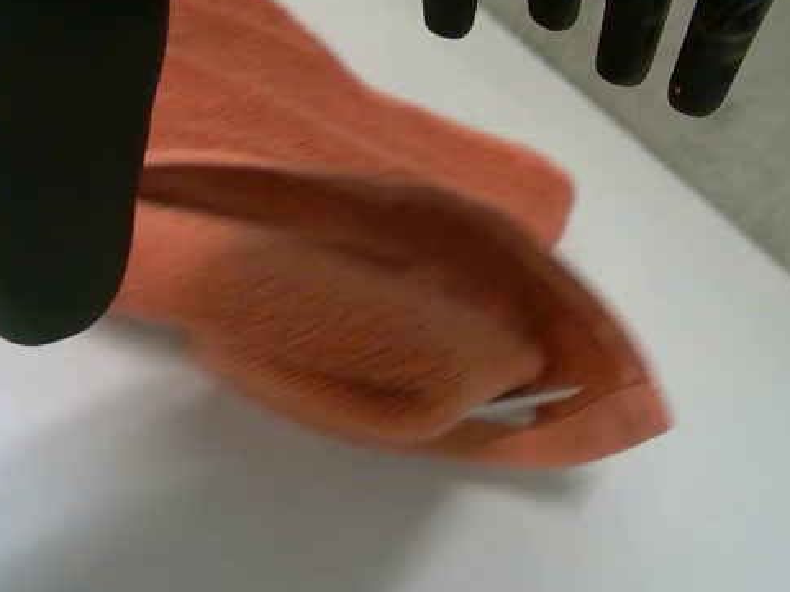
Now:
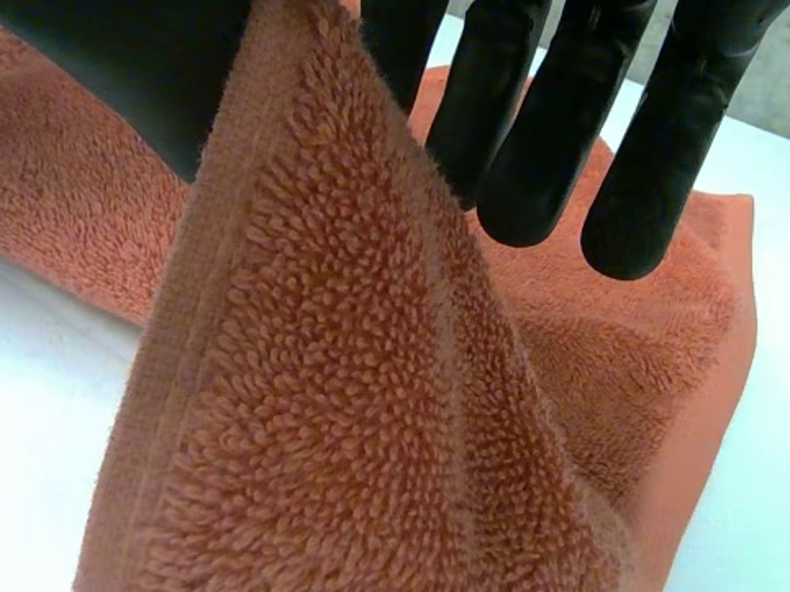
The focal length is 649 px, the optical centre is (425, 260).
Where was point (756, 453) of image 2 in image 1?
[627, 526]
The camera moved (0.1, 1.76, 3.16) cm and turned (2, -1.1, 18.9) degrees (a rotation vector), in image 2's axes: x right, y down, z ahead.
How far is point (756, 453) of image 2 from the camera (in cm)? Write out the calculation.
In image 1: (627, 526)
Lens distortion: small
With the camera's turn undone = (627, 526) rotated by (-2, 1.1, -18.9) degrees = (724, 470)
Disparity in x = 724 - 756 = -32 px
Pixels from centre = 724 - 425 = 299 px
Depth = (focal length * move right - pixels from centre * move ahead) / disparity = (649 * 0.1 - 299 * 3.16) / (-32) = (64.9 - 944.84) / (-32) = -879.94 / (-32) = 27.5 cm
